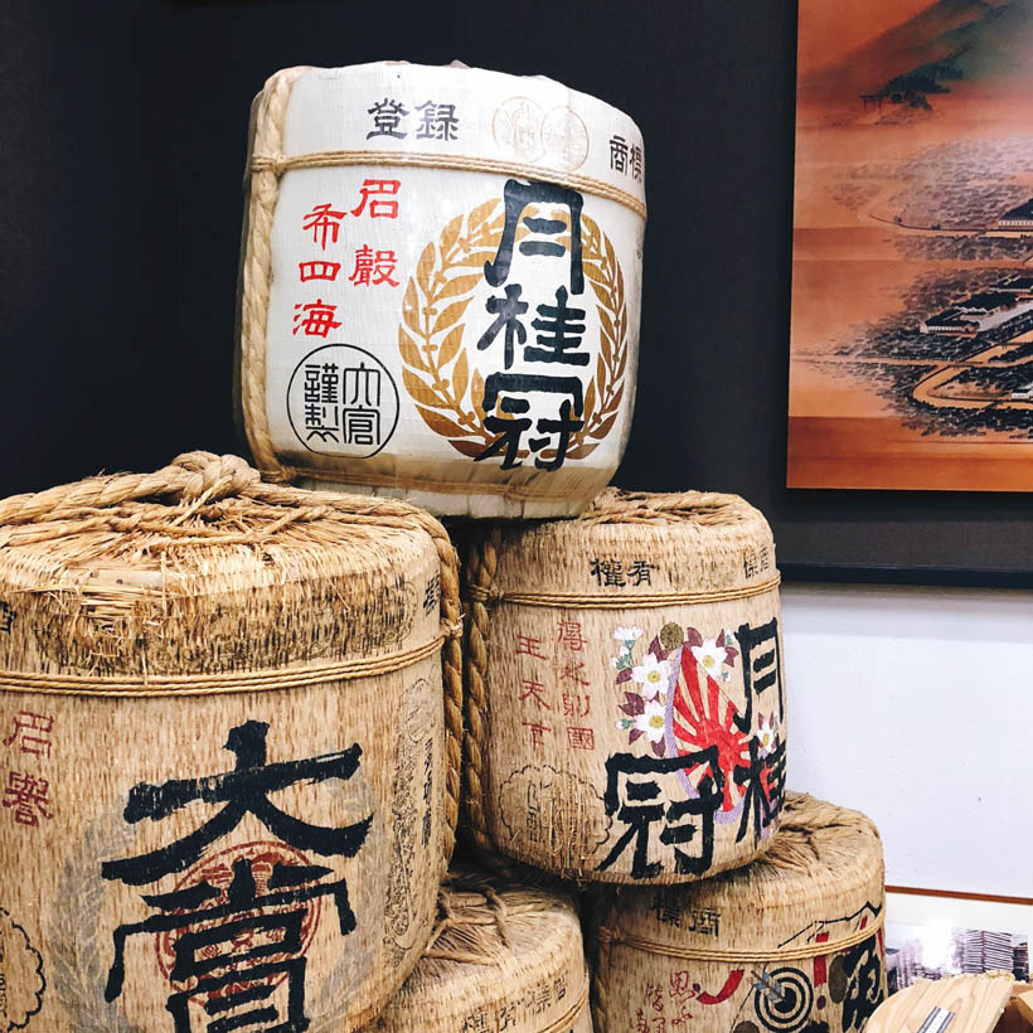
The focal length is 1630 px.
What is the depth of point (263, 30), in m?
2.87
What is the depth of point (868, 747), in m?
2.78
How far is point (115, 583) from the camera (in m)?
1.62
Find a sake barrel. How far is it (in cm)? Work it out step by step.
Pixel: (440, 285)
Endpoints: (391, 62), (489, 515)
Size in the image = √((489 − 391)² + (515 − 62)²) = 463 px
Real size ≈ 58.0 cm
Depth = focal length × real size / size in the image = 1630 × 58.0 / 463 = 204.2 cm
